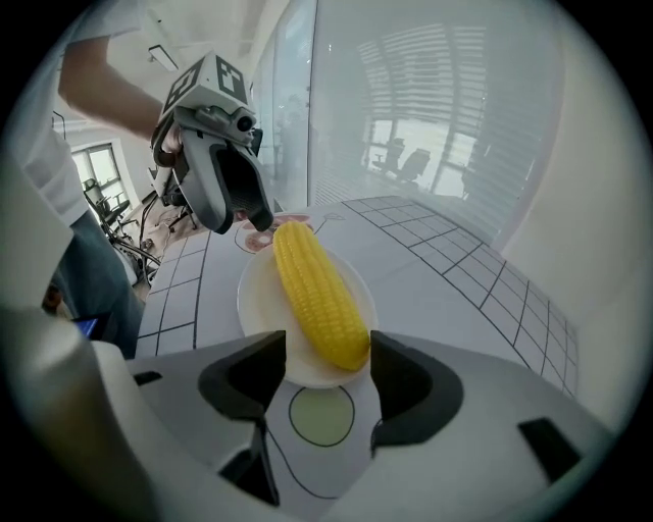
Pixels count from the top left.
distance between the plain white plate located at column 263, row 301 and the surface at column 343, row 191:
73.0 cm.
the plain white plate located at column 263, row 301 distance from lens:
14.4 cm.
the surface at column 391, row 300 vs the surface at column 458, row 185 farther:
The surface at column 458, row 185.
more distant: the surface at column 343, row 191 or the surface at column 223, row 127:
The surface at column 343, row 191.
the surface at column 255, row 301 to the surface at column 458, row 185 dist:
49.3 cm.
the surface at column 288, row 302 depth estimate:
14.9 cm.
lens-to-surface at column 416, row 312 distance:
14.5 cm.
